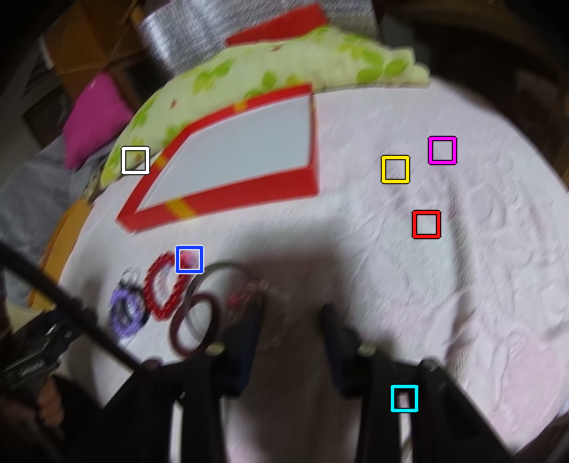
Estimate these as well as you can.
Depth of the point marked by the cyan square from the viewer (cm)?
approx. 8.8 cm
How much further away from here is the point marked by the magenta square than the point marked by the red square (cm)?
approx. 3.9 cm
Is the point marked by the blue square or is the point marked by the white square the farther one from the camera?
the point marked by the white square
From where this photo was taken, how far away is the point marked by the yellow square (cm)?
approx. 17.7 cm
